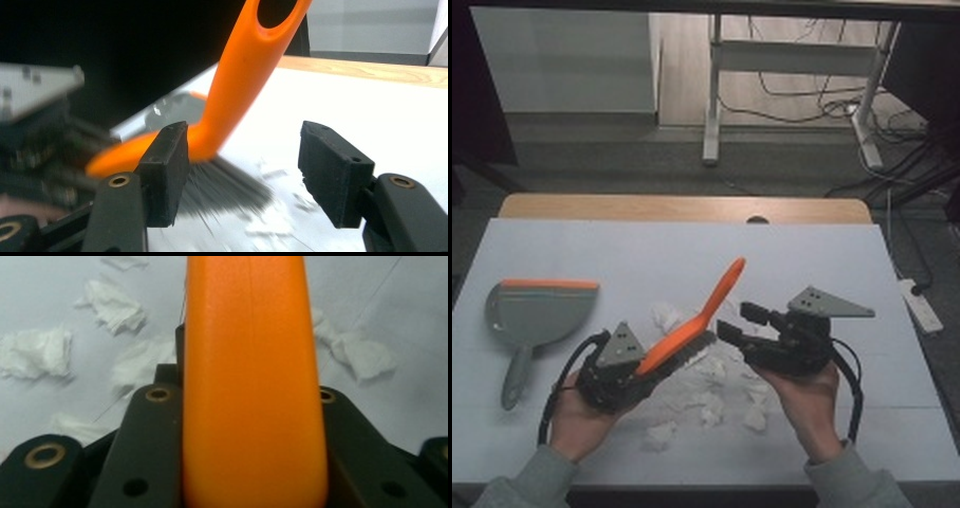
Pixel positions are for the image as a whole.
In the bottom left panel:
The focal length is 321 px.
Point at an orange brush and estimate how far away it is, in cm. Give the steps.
Position in the image: (252, 371)
Endpoints: (183, 375), (317, 375)
Size in pixels = 317 - 183 = 134 px
True size: about 2.9 cm
Depth = focal length * true size / size in pixels = 321 * 2.9 / 134 = 6.9 cm
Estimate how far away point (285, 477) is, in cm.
6.1
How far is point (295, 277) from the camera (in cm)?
7.4
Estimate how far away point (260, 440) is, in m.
0.063
